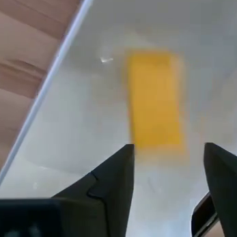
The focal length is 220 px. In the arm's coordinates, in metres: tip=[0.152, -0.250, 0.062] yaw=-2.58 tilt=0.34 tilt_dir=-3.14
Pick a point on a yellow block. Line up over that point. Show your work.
Yellow block: pixel (155, 108)
Going straight down, the gripper lands at: (141, 102)
Offset right in the picture ≈ 0.008 m
Offset up in the picture ≈ -0.005 m
Picture right, in the arm's axes = (cos(yaw), sin(yaw)) = (cos(-2.58), sin(-2.58)) = (-0.846, -0.533)
Picture up, in the arm's axes = (-sin(yaw), cos(yaw)) = (0.533, -0.846)
Move = offset right · picture right + offset up · picture up = 0.008 · (-0.846, -0.533) + (-0.005) · (0.533, -0.846) = (-0.009, 0.000) m
New position = tip + move = (0.152, -0.250) + (-0.009, 0.000) = (0.143, -0.250) m
Distance to move = √((-0.009)² + 0.000²) = 0.009 m
Lined up to begin with (within 0.02 m)? 0.009 < 0.02, so yes
